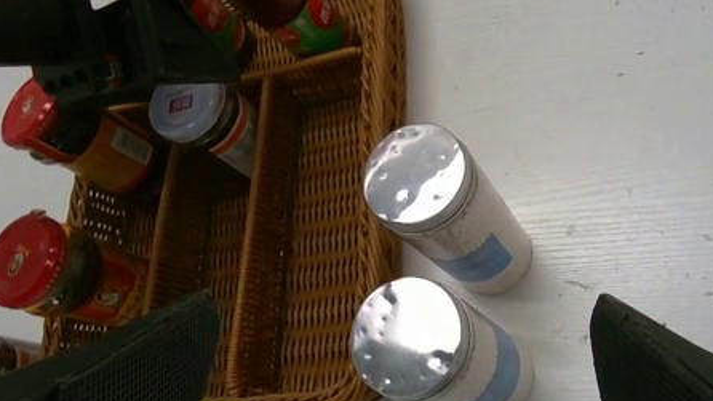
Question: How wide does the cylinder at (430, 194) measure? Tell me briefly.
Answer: Just about 5.4 cm.

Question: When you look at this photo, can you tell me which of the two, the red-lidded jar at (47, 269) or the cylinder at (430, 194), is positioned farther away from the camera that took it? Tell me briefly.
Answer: The red-lidded jar.

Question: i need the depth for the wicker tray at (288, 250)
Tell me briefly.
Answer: 50.1 cm from the camera.

